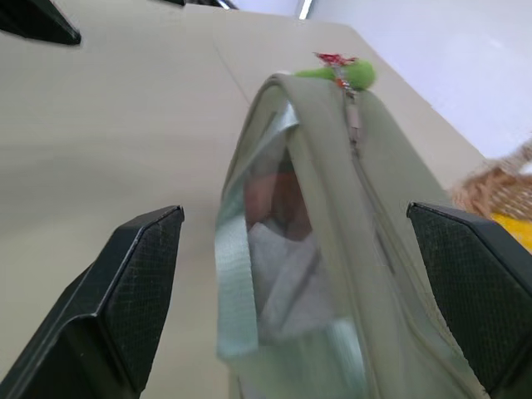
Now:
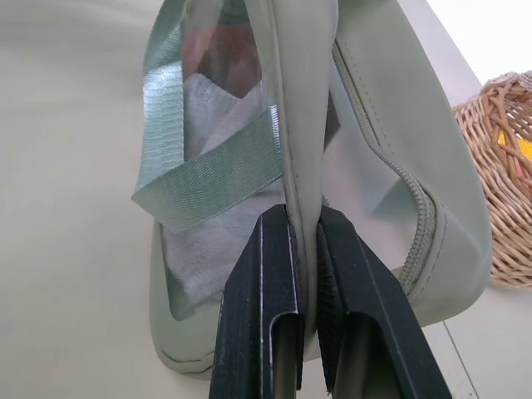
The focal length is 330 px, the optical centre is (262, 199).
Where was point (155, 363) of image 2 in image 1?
out of view
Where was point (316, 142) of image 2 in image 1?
moved
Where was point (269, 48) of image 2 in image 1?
moved
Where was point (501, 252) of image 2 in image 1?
out of view
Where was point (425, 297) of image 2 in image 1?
out of view
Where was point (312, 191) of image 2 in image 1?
moved
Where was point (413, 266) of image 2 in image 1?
out of view
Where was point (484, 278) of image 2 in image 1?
out of view
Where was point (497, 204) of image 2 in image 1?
hidden
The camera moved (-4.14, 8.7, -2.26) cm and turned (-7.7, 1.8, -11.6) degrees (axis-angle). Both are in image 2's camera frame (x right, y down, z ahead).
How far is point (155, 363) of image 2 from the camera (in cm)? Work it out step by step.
In image 1: out of view, so can't triangulate
Depth by eye ≈ 16.9 cm
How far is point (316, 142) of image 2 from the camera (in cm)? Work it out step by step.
In image 1: it moved, so can't triangulate
Depth by eye ≈ 8.2 cm
